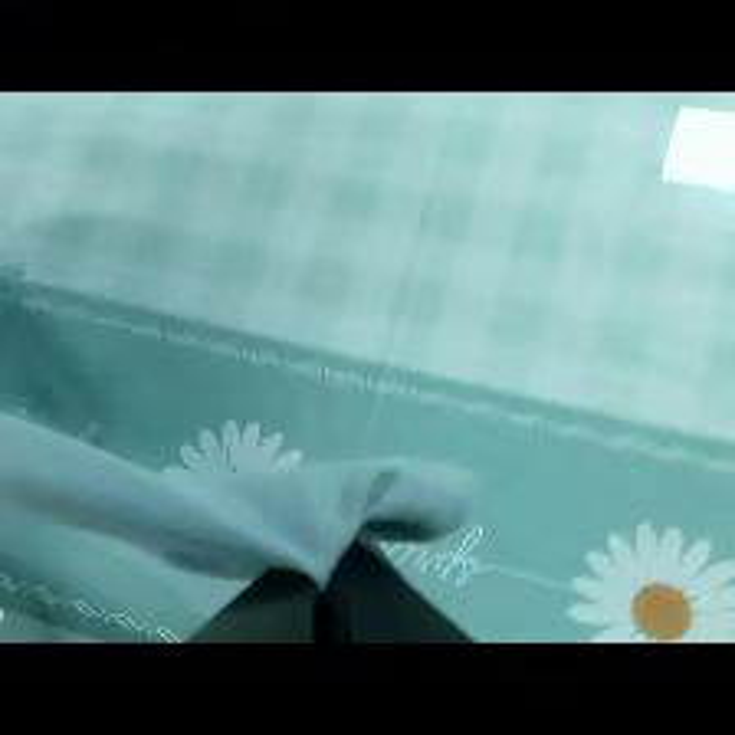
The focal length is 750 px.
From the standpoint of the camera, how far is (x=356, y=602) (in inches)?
5.92

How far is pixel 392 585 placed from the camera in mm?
157

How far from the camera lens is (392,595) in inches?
5.94

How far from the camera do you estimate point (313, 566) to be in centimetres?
17.2

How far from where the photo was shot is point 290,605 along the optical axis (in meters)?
0.147
